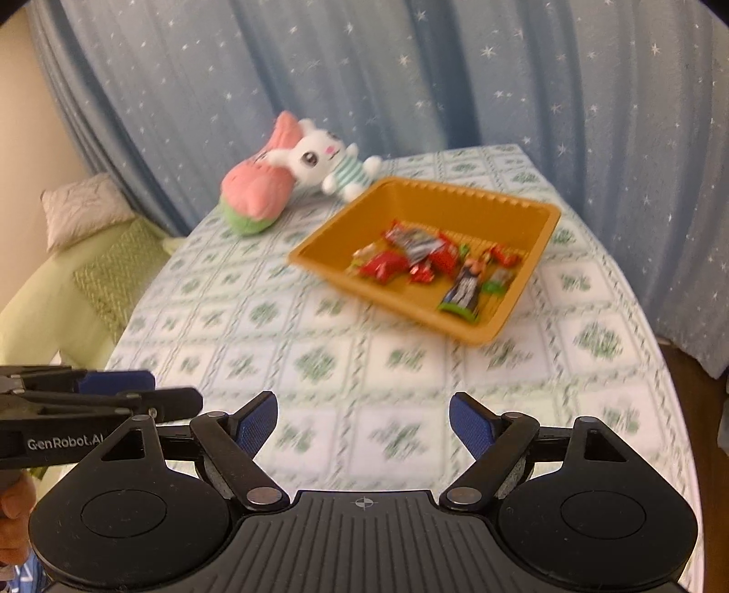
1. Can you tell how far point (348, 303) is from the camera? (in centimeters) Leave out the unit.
42.2
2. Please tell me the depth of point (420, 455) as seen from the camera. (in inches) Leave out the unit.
10.5
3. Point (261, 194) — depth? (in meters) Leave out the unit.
0.534
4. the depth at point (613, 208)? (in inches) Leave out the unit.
25.8
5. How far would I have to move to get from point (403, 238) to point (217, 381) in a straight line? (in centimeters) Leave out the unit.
29.5
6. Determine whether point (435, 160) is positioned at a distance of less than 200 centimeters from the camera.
Yes.
